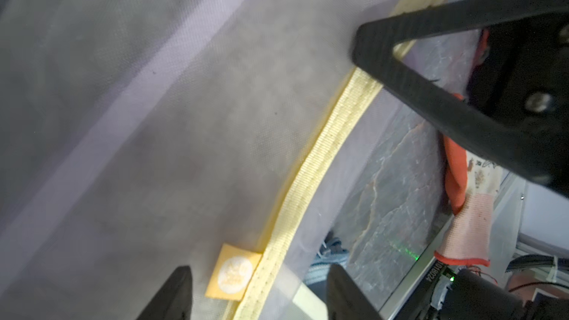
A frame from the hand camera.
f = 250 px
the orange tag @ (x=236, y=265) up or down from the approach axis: down
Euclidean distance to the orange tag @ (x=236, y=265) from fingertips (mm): 33
